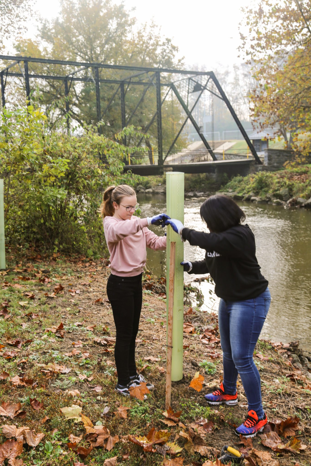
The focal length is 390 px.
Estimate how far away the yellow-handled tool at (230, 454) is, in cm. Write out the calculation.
Edges: (218, 457), (242, 457)
True size parallel to the image plane ≈ 14.8 cm
Apparent size = 242 − 218 = 24 px
Depth = focal length × true size / apparent size = 390 × 14.8 / 24 = 240.5 cm
